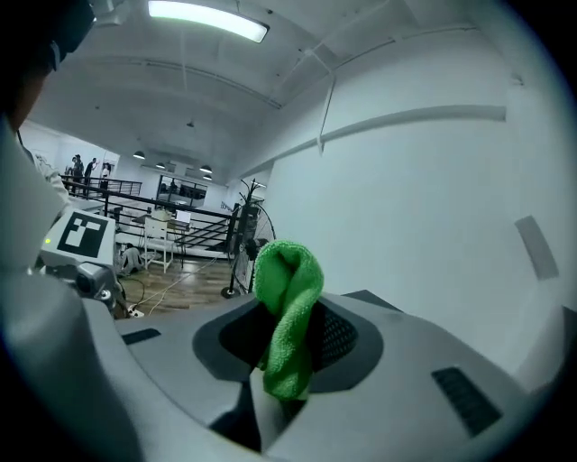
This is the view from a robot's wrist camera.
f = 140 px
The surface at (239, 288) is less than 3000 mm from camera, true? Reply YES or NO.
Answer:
YES
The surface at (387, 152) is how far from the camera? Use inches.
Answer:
about 24.9 in
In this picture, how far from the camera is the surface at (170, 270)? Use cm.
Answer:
about 186.3 cm
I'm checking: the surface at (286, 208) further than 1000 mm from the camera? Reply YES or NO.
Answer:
YES
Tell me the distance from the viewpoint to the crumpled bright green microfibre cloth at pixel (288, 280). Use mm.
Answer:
about 89 mm
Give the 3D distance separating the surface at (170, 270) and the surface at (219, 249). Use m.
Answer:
about 1.371 m
